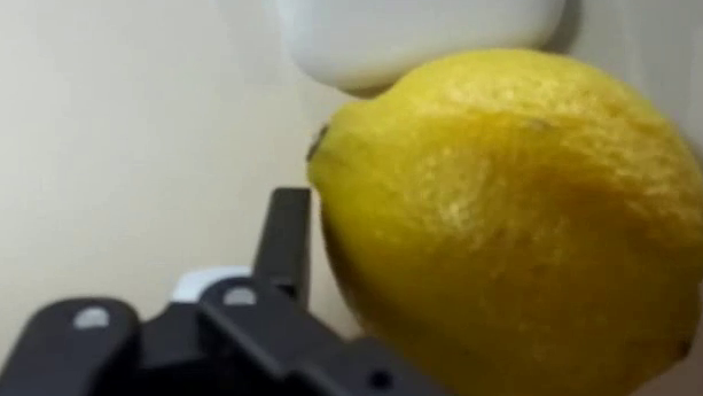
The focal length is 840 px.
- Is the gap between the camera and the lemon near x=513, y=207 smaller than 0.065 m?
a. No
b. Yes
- a
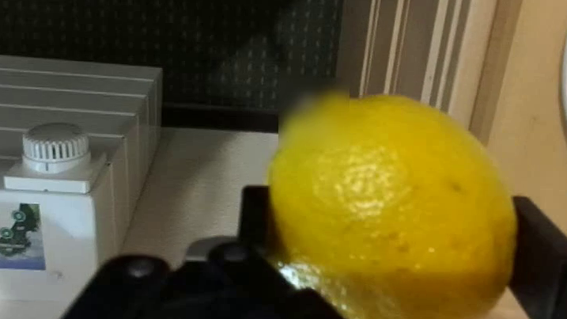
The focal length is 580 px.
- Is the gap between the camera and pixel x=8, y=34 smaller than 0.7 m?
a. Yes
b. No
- b
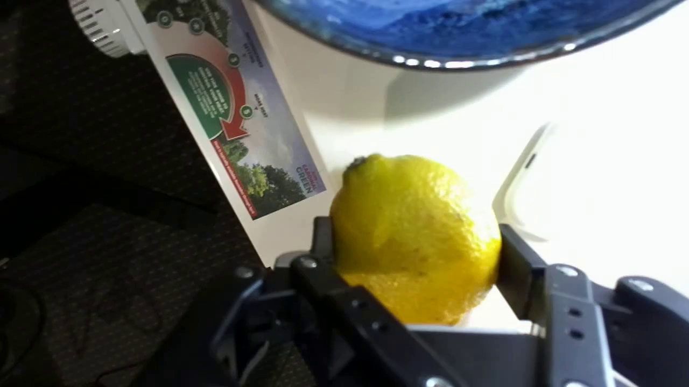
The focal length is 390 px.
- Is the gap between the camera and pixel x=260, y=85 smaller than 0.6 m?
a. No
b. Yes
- b
